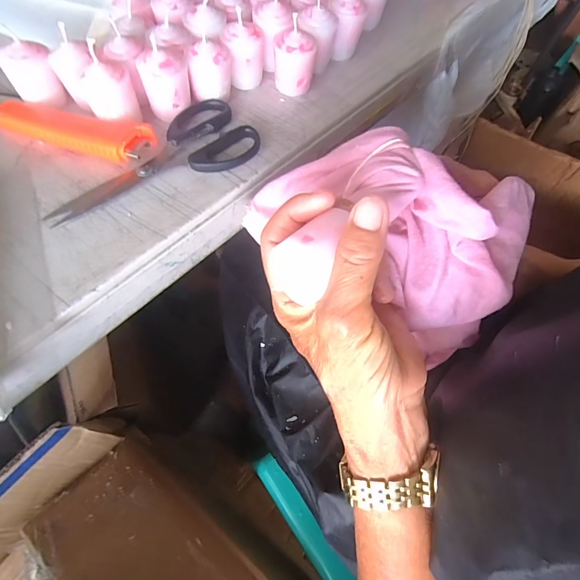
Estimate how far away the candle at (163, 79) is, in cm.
28.7
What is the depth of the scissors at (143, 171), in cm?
28.1
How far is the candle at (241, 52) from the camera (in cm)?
31.1
